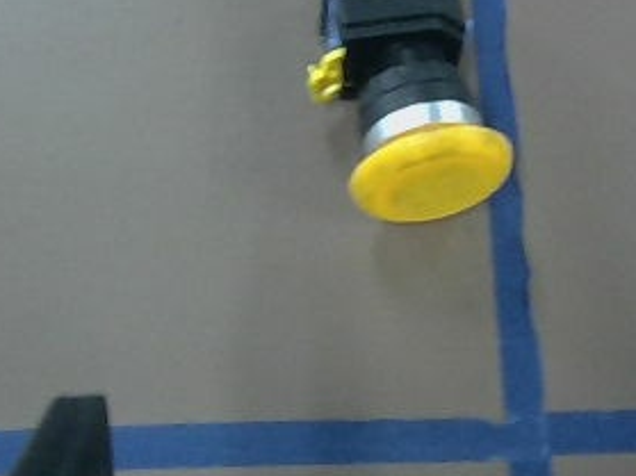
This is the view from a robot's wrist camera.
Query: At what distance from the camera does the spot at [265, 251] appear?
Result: 0.262 metres
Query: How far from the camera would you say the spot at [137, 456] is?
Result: 0.242 metres
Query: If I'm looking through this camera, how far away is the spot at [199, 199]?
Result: 0.267 metres
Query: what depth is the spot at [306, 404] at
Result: 0.248 metres
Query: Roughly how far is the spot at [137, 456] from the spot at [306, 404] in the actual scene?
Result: 0.039 metres
